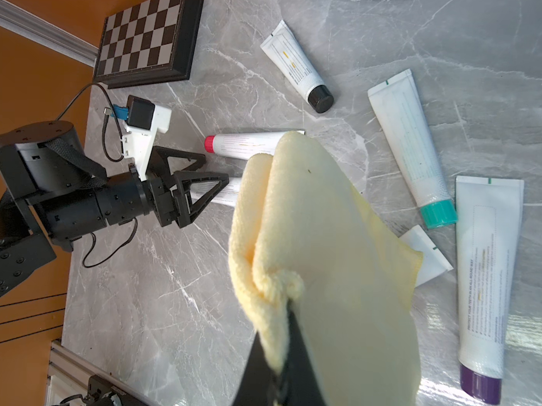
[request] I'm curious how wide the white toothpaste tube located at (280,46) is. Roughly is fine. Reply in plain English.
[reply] The span of the white toothpaste tube located at (280,46) from edge to edge is 36 mm.
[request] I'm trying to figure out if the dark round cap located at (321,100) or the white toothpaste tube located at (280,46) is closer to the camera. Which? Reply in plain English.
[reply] Of the dark round cap located at (321,100) and the white toothpaste tube located at (280,46), nearest the camera position is the dark round cap.
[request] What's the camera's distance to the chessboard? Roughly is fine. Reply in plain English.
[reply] The distance between the camera and the chessboard comes out to 531 mm.
